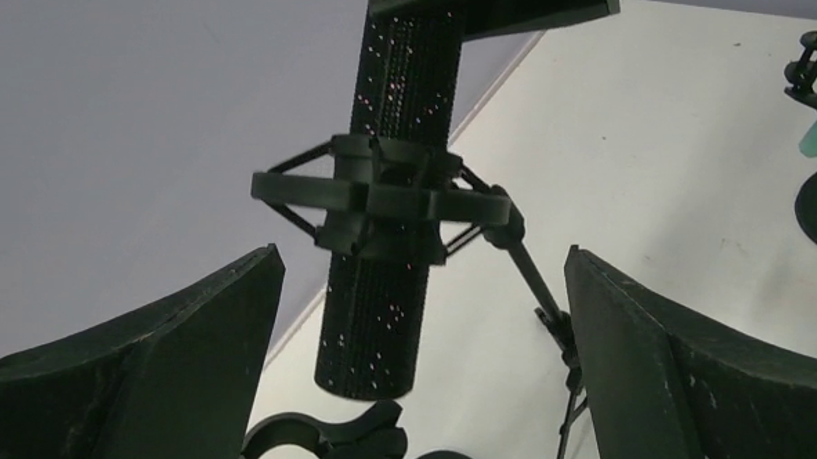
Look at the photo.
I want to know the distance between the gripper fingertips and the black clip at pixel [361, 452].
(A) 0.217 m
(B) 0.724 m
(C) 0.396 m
A
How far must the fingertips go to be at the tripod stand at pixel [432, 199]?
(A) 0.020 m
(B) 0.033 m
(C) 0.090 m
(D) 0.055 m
B
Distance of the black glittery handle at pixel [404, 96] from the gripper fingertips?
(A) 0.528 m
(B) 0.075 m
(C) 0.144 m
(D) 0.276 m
B
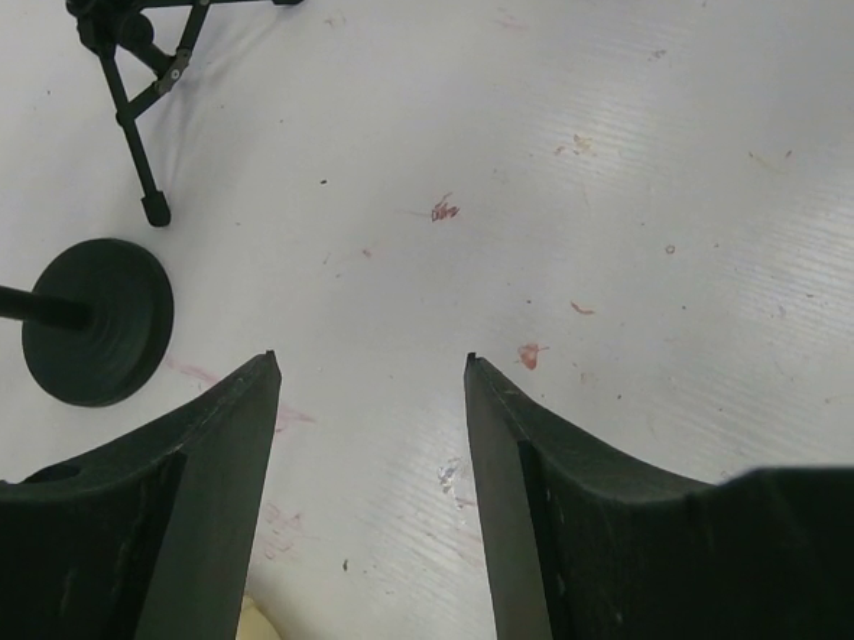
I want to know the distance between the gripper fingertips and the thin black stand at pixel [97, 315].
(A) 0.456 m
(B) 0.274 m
B
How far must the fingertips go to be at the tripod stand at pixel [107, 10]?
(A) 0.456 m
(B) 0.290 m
B
